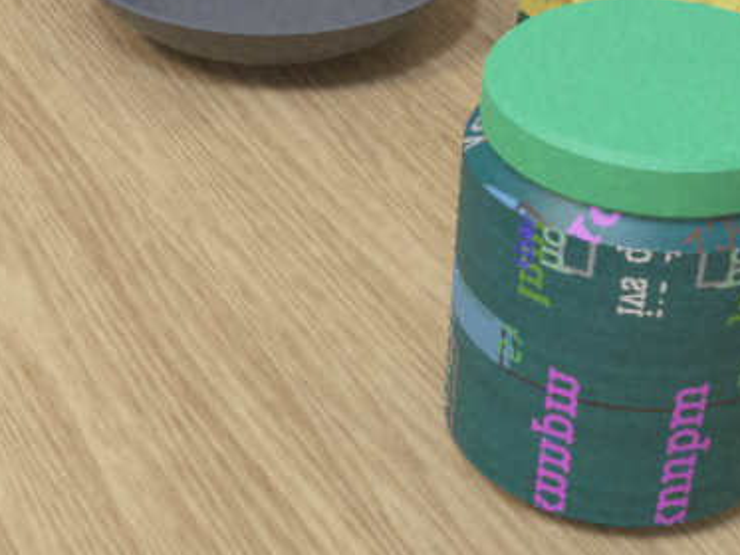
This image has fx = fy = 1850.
In camera coordinates, the jar at (637, 256) has a depth of 40.4 cm.
A straight line from the point at (296, 26) to the jar at (637, 256) would be 28.1 cm long.
Looking through the camera, the point at (576, 171) is about 40.3 cm away.
In this photo, of the point at (358, 482) and the point at (312, 266), the one closer to the camera is the point at (358, 482).
Comparing the point at (296, 26) and the point at (681, 403), the smaller distance from the camera belongs to the point at (681, 403).
Looking at the point at (572, 22) and the point at (231, 10), the one further back is the point at (231, 10).
